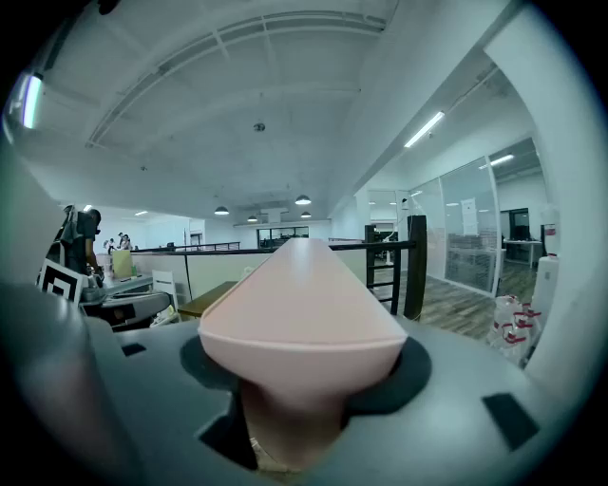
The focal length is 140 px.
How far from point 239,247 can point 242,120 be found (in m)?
6.369

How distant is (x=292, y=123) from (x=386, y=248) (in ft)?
10.221

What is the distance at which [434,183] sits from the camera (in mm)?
2535

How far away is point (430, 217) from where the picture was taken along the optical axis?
287.9 cm

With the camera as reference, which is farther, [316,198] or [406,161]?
[316,198]

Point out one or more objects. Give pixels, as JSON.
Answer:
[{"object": "folder", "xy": [302, 302]}]

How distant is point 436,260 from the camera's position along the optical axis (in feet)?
9.166

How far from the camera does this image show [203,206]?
529.8 centimetres

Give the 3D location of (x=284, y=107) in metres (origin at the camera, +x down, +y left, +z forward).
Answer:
(-2.519, 0.390, 2.124)

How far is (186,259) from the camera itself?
1.255 meters

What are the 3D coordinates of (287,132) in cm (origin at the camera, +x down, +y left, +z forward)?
(-253.3, 41.5, 287.6)

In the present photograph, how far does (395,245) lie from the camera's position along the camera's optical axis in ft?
4.055

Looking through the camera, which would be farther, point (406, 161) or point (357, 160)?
point (406, 161)

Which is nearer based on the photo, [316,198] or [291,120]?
[291,120]

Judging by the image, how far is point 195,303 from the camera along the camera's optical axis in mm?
754

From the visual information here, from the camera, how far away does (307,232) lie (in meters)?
7.745

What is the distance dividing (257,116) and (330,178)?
12.247ft

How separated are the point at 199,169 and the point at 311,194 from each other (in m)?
4.928
